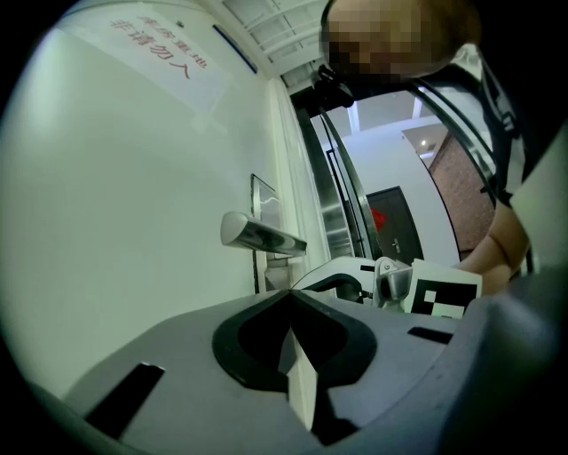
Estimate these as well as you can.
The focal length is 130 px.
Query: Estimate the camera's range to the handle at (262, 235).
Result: Approximately 88 mm.
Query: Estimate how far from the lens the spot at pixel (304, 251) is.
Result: Approximately 163 mm.
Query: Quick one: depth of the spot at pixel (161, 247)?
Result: Approximately 83 mm.
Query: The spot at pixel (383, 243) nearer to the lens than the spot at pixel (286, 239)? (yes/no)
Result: No.
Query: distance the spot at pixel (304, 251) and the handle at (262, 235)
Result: Approximately 89 mm.
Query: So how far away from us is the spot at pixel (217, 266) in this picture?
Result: Approximately 127 mm.
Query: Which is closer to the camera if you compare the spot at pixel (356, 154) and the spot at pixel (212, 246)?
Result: The spot at pixel (212, 246).
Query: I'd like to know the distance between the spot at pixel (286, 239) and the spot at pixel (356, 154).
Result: Approximately 4085 mm.
